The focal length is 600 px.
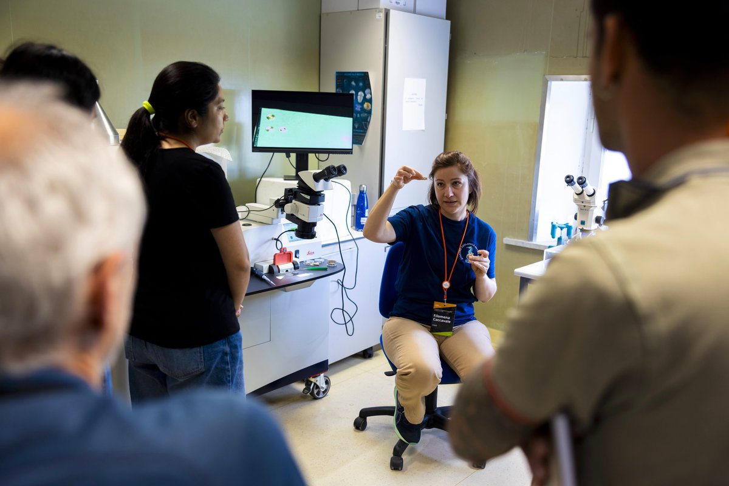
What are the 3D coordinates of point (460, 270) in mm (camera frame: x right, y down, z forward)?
(416, 117, 2592)

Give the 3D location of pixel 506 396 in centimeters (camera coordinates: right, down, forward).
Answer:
(16, 17, 65)

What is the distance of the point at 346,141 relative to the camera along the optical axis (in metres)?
3.40

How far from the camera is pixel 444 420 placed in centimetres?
281

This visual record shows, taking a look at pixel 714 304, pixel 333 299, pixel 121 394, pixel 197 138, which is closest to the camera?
pixel 714 304

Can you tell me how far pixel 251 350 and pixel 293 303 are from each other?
314mm

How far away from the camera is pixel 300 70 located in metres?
3.80

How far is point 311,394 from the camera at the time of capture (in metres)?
3.17

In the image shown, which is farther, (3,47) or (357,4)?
(357,4)

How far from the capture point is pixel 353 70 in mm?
3709

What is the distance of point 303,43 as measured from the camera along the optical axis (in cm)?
379

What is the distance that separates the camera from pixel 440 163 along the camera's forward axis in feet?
8.66

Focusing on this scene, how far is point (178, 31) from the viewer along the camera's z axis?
317 centimetres

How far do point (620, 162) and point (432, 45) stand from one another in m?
1.37

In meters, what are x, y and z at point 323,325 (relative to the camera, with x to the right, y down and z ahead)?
(-0.22, 0.44, 3.20)

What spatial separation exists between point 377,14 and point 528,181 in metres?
1.41

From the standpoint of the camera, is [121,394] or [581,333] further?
[121,394]

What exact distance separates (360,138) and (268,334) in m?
1.43

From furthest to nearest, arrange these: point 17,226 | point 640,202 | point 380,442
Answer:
point 380,442 > point 640,202 > point 17,226

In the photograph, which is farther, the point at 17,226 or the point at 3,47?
the point at 3,47

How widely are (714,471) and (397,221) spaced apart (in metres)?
2.05

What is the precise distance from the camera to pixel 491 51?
12.8 ft

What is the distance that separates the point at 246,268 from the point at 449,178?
3.71 ft
